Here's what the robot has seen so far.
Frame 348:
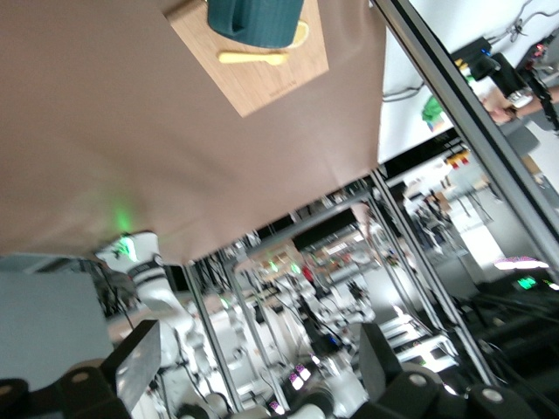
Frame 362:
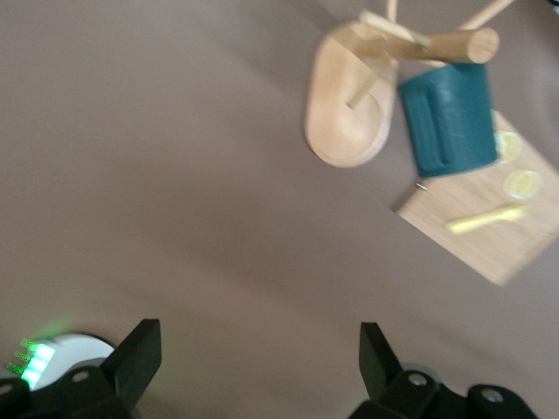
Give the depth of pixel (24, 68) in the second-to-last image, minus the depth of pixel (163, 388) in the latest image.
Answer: -27.1 centimetres
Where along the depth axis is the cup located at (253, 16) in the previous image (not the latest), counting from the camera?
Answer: approximately 24.1 centimetres
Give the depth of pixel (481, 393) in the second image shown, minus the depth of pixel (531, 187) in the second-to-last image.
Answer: -41.8 centimetres
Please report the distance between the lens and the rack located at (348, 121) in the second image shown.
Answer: approximately 55.3 centimetres
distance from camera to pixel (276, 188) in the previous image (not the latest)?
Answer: approximately 145.0 centimetres
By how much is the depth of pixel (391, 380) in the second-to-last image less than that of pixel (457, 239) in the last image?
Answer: 56.4 centimetres
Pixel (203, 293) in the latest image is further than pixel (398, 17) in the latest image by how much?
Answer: approximately 17.0 centimetres
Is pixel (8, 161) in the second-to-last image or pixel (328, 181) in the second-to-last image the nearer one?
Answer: pixel (8, 161) in the second-to-last image
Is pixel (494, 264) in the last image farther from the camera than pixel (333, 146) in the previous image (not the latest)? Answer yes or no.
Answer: no
